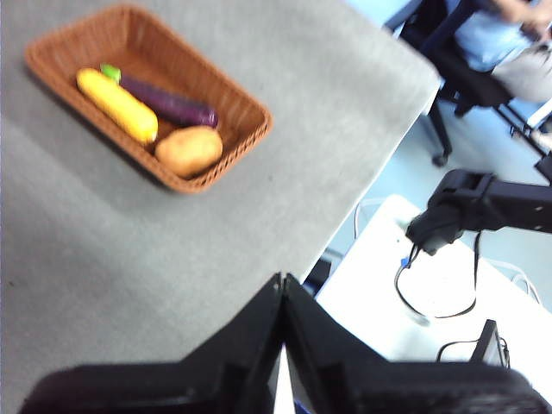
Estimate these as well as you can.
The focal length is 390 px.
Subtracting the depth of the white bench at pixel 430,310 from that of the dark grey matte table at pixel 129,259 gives -10.4 cm.
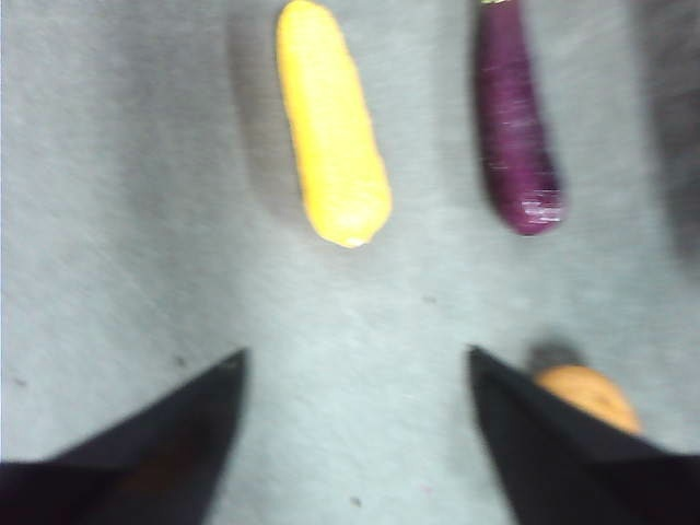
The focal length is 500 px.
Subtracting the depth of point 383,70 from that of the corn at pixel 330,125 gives -5.0 cm.
